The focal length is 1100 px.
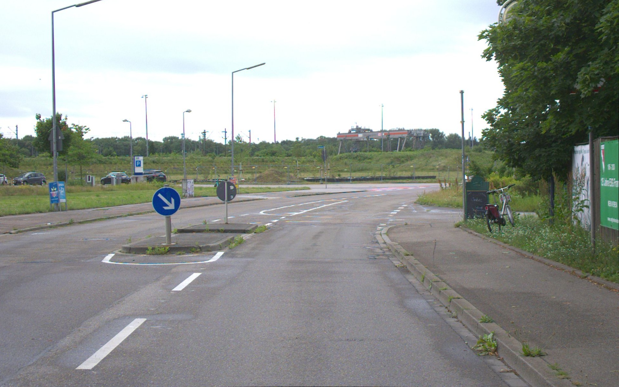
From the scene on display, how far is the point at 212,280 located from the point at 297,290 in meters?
1.98

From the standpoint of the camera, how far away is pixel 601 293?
518 inches

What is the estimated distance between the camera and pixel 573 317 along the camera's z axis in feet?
36.5

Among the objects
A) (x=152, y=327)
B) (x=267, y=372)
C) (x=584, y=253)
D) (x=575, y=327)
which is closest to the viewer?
(x=267, y=372)

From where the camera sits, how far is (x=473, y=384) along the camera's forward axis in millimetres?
8307

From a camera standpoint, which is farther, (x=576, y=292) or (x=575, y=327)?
(x=576, y=292)

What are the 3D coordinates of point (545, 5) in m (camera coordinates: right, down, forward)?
(3.14, -2.40, 14.53)

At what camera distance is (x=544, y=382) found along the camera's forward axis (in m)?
7.87

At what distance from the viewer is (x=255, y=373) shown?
8827 millimetres

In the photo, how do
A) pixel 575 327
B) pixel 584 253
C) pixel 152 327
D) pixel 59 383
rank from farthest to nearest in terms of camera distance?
pixel 584 253 > pixel 152 327 > pixel 575 327 > pixel 59 383

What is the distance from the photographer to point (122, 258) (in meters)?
21.3

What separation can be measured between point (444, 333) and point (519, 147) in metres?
13.8

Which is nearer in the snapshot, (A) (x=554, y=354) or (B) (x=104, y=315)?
(A) (x=554, y=354)

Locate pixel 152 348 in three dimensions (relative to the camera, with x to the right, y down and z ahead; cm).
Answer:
(-139, 142, 991)

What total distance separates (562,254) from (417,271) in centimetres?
239

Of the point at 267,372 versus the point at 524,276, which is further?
the point at 524,276

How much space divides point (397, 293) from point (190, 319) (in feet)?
12.5

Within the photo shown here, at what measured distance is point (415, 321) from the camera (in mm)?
12032

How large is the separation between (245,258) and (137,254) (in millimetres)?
2414

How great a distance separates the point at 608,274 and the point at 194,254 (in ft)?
32.4

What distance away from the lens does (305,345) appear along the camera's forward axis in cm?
1014

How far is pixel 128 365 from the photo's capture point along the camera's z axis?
900 cm

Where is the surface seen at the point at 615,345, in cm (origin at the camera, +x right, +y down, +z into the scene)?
(259, 130, 929)
